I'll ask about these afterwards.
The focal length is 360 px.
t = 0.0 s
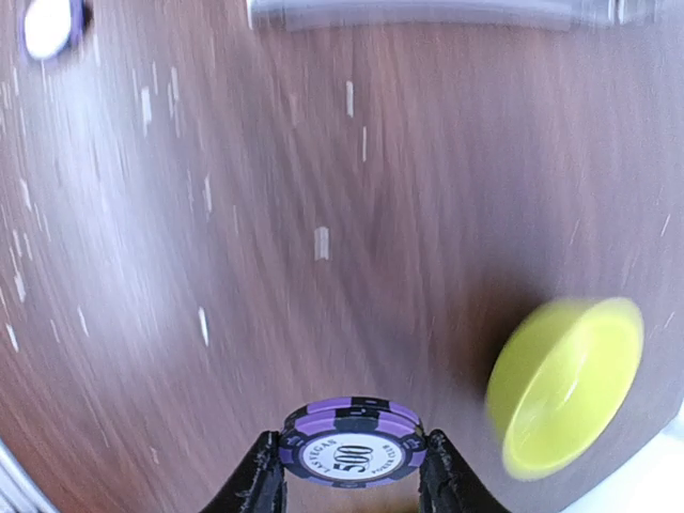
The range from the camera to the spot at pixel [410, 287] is 18.1 centimetres.
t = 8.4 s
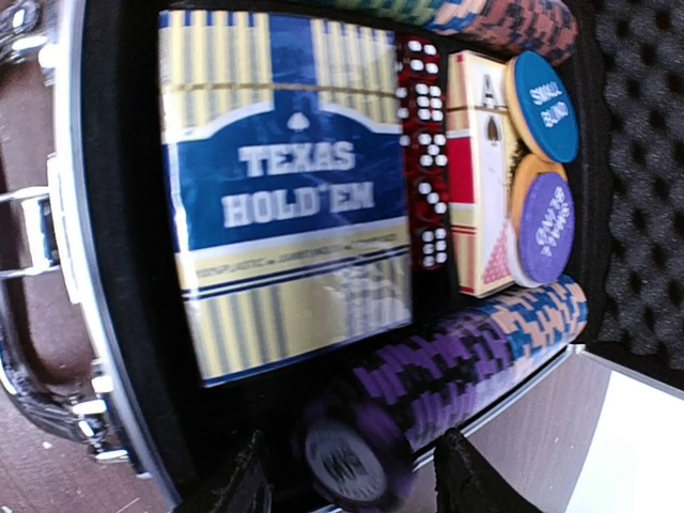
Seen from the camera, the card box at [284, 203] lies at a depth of 8.4 centimetres.
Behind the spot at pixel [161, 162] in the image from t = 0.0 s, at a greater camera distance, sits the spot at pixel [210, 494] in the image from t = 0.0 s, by 4.2 centimetres.
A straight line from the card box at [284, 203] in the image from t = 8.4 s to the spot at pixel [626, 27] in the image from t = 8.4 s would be 19.0 centimetres long.
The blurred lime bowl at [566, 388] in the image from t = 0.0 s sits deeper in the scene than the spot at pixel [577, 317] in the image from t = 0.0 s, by 5.3 centimetres.
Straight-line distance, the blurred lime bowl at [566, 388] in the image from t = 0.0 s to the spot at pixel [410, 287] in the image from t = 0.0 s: 15.5 centimetres.
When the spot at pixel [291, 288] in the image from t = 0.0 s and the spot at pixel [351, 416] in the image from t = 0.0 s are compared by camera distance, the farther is the spot at pixel [291, 288] in the image from t = 0.0 s.
